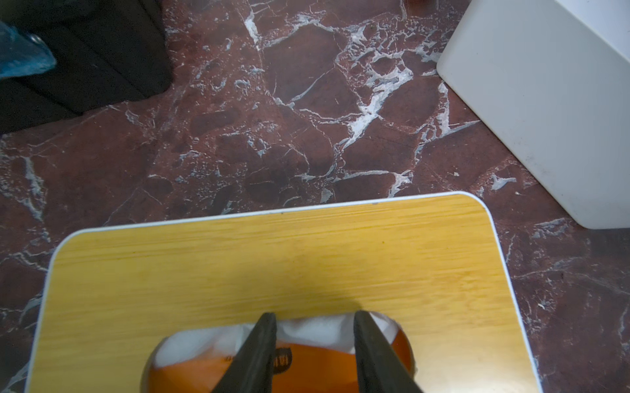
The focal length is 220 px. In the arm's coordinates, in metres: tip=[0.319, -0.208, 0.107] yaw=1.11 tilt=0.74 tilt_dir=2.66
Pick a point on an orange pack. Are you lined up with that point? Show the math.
Orange pack: pixel (307, 370)
Going straight down, the gripper lands at: (314, 320)
Gap right in the image ≈ -0.003 m
Gap up in the image ≈ -0.021 m
Image right, in the arm's axes = (cos(yaw), sin(yaw)) = (cos(1.11), sin(1.11)) = (0.445, 0.896)
Image up, in the arm's axes = (-sin(yaw), cos(yaw)) = (-0.896, 0.445)
Move = gap right × image right + gap up × image up = -0.003 × (0.445, 0.896) + (-0.021) × (-0.896, 0.445) = (0.017, -0.012) m
Target = tip + move = (0.319, -0.208) + (0.017, -0.012) = (0.336, -0.220) m
Distance to move = √(0.017² + (-0.012)²) = 0.021 m
Lined up (within 0.02 m)? 0.021 ≥ 0.02, so no
